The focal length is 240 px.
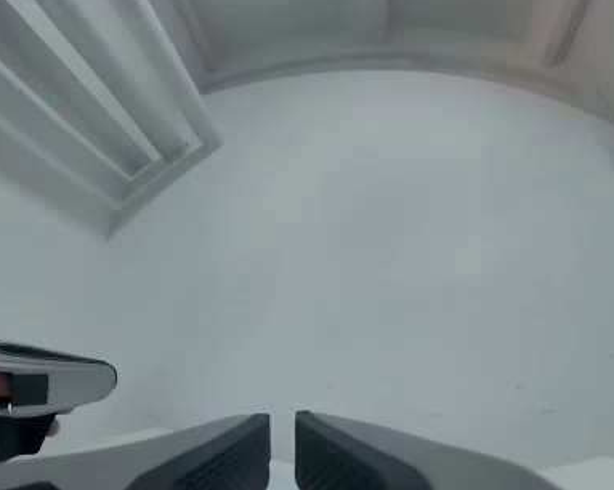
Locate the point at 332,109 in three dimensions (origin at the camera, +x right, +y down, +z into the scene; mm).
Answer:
(113, -567, 990)

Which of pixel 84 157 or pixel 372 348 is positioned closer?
pixel 372 348

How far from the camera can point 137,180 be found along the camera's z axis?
1.019 metres

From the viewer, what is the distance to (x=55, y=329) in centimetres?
59.5

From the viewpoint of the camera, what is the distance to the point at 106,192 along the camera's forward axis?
0.917 meters

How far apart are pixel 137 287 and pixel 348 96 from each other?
116.5 cm

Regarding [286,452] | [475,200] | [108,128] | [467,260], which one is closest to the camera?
[286,452]

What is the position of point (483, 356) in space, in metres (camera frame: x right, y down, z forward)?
(0.491, 0.278, 0.547)

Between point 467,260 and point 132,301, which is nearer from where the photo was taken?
point 467,260

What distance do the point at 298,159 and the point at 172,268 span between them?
0.605 m

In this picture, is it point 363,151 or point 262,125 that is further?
point 262,125

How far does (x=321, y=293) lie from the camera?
679mm

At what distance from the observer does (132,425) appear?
55.7 cm

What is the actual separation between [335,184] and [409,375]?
24.48 inches

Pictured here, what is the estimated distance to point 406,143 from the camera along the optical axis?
86.8 centimetres

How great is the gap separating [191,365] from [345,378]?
18.47 inches

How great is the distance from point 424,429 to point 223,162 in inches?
44.65

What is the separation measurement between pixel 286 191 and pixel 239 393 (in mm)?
667

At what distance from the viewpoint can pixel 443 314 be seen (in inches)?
24.07

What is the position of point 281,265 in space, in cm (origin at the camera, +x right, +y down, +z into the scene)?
(-7.7, 5.9, 73.1)

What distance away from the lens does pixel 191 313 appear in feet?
2.312

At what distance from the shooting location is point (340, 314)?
2.125 feet

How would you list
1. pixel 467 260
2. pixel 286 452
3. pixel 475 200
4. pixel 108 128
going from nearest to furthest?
pixel 286 452 → pixel 467 260 → pixel 475 200 → pixel 108 128
